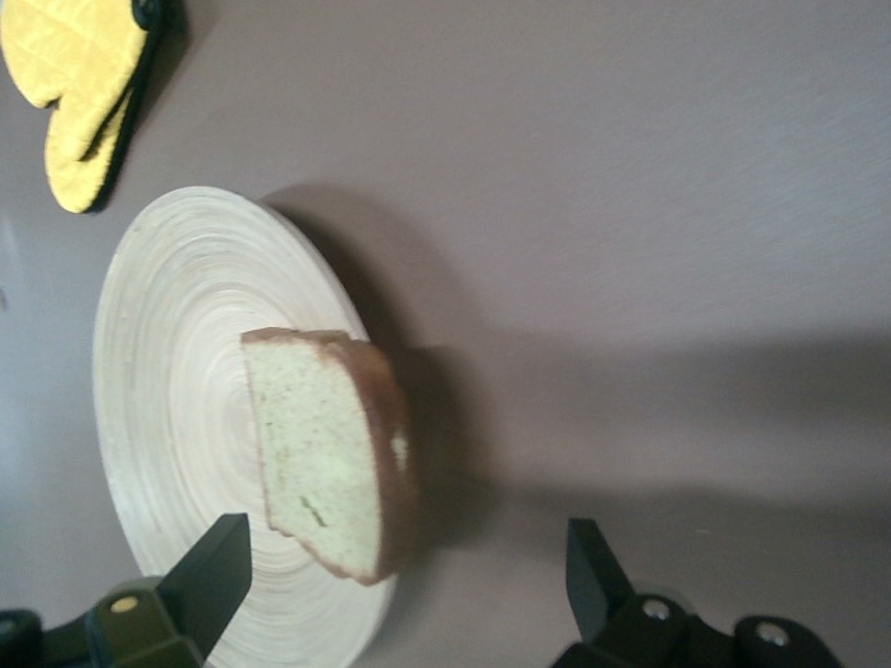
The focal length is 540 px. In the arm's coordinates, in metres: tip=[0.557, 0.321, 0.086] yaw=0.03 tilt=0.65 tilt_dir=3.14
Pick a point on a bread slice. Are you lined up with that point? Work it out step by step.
Bread slice: pixel (329, 402)
Where the gripper would land if lowered vertically: (547, 454)
Error right in the image: about -0.068 m
Error up in the image: about 0.027 m
Image right, in the arm's axes = (cos(yaw), sin(yaw)) = (cos(0.03), sin(0.03)) = (1.000, 0.030)
Image up, in the arm's axes = (-sin(yaw), cos(yaw)) = (-0.030, 1.000)
Move = error right * image right + error up * image up = -0.068 * (1.000, 0.030) + 0.027 * (-0.030, 1.000) = (-0.069, 0.025) m
New position = tip + move = (0.557, 0.321) + (-0.069, 0.025) = (0.488, 0.346) m
Length of the move = sqrt((-0.069)^2 + 0.025^2) = 0.073 m
Lined up (within 0.02 m)? 0.073 >= 0.02, so no
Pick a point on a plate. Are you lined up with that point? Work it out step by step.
Plate: pixel (209, 267)
Where the gripper would land if lowered vertically: (547, 454)
Error right in the image: about -0.218 m
Error up in the image: about 0.088 m
Image right, in the arm's axes = (cos(yaw), sin(yaw)) = (cos(0.03), sin(0.03)) = (1.000, 0.030)
Image up, in the arm's axes = (-sin(yaw), cos(yaw)) = (-0.030, 1.000)
Move = error right * image right + error up * image up = -0.218 * (1.000, 0.030) + 0.088 * (-0.030, 1.000) = (-0.221, 0.081) m
New position = tip + move = (0.557, 0.321) + (-0.221, 0.081) = (0.336, 0.402) m
Length of the move = sqrt((-0.221)^2 + 0.081^2) = 0.235 m
Lined up (within 0.02 m)? 0.235 >= 0.02, so no
